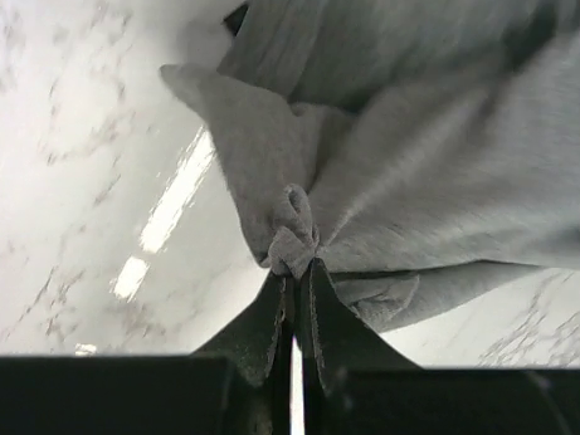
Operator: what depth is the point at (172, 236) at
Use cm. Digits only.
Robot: 28.6
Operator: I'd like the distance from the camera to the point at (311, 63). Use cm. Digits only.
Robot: 26.5
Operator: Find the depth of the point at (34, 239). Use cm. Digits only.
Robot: 25.9
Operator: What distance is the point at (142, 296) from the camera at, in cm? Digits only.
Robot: 29.7
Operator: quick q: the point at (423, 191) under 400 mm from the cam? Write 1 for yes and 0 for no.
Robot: 1
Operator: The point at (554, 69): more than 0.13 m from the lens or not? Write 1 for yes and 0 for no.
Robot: 1
